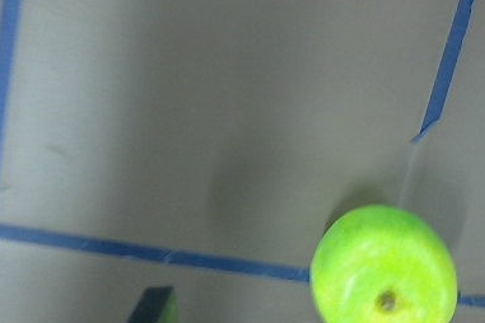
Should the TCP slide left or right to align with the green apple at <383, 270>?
right
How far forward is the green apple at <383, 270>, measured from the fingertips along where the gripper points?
0.161 m
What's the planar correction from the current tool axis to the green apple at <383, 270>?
0.029 m right, then 0.062 m down
